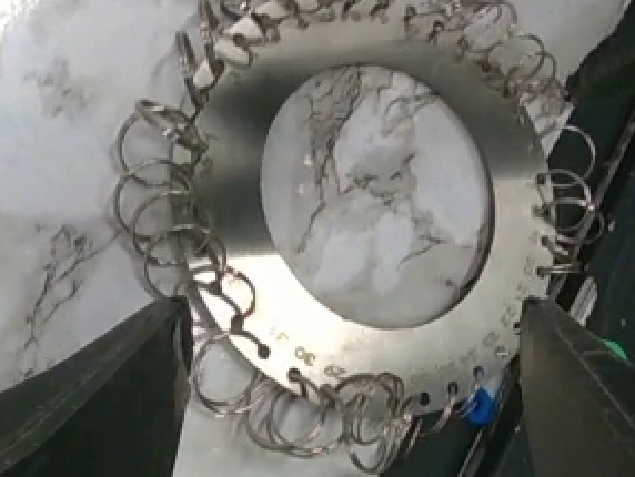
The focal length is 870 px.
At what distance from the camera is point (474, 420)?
11.32 inches

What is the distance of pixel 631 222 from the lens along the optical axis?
0.334 metres

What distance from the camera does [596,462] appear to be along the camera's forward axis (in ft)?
0.319

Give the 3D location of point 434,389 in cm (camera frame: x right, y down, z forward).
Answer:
(3.7, 4.7, 27.3)

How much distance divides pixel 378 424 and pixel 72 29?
14.5 cm

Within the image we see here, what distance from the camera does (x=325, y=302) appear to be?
0.266 metres

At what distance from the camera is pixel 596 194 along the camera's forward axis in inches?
12.94

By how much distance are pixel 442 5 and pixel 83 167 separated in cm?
14.0

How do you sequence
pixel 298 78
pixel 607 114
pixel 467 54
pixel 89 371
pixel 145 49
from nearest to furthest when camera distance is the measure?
pixel 89 371 < pixel 145 49 < pixel 298 78 < pixel 467 54 < pixel 607 114

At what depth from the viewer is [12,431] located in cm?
9.2

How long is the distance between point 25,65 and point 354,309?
0.383 ft

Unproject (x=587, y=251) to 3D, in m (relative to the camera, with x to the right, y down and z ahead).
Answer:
(0.102, 0.005, 0.322)

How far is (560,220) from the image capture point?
1.040 feet

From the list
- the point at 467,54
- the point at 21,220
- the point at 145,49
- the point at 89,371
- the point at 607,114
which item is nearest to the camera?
the point at 89,371

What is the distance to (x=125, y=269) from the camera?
23.9 centimetres

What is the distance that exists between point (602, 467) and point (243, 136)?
0.600 ft

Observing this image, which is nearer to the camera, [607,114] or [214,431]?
[214,431]

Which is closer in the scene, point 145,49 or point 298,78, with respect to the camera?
point 145,49

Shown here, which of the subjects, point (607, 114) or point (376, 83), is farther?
point (607, 114)

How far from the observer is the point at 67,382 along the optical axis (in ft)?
0.353

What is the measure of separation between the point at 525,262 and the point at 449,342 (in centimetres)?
4.3

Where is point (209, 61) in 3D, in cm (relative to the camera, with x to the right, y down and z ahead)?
(-3.1, -5.2, 25.9)

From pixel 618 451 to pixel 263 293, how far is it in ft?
0.569
